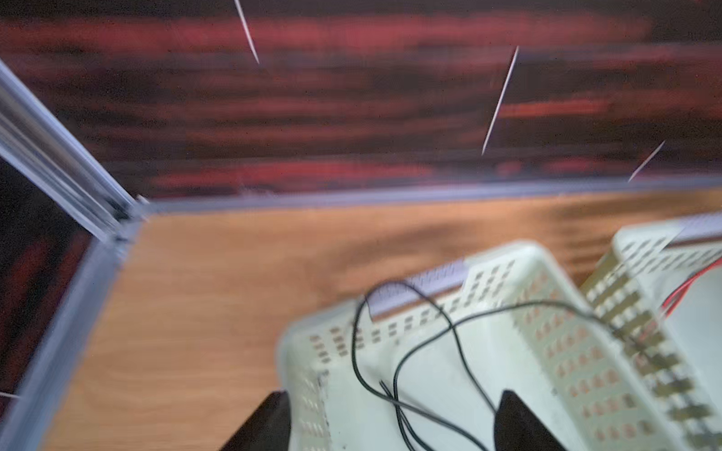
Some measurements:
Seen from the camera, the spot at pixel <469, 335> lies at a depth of 10.7 in.
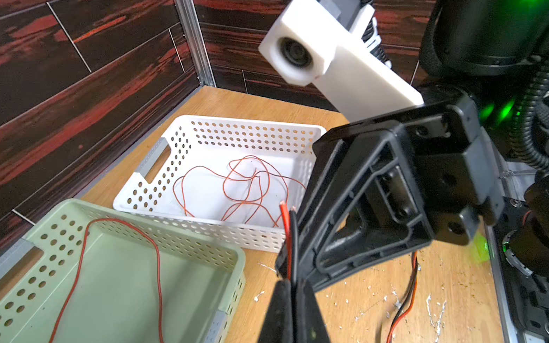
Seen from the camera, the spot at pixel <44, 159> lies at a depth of 17.5 in.
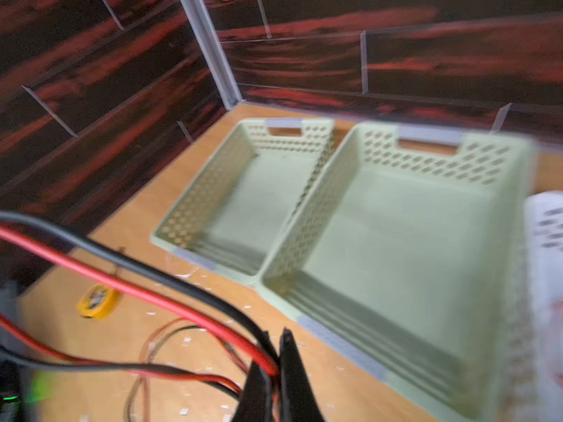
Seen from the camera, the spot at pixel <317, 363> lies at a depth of 10.8 in.
